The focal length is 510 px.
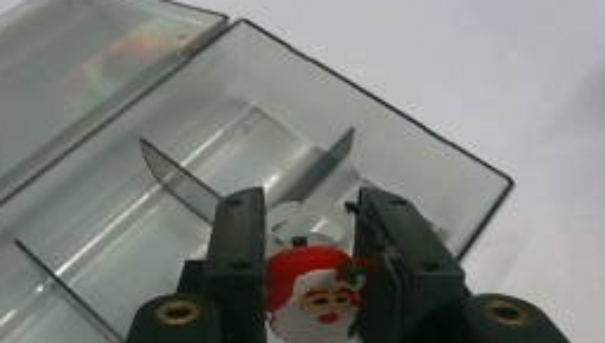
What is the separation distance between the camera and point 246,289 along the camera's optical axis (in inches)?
2.82

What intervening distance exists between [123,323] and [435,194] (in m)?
0.128

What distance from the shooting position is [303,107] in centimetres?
22.5

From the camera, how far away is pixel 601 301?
205mm

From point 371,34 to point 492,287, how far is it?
0.147 m

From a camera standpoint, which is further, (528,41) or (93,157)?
(528,41)

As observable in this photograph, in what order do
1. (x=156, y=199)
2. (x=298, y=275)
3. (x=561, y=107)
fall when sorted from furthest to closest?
(x=561, y=107) > (x=156, y=199) > (x=298, y=275)

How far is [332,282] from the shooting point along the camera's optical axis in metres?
0.078

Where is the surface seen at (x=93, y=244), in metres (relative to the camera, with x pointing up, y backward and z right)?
(-0.028, -0.192, -0.081)

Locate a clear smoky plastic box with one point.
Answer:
[424,124]

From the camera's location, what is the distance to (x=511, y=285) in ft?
0.672

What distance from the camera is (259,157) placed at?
228 millimetres

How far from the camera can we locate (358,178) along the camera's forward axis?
223 mm

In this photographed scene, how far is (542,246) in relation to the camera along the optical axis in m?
0.217

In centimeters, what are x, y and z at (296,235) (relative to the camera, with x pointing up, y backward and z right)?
(-1.2, -9.9, -0.1)

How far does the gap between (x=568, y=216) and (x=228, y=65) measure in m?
0.160

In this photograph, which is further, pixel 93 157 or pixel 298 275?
pixel 93 157

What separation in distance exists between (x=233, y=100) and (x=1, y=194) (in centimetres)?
11.2
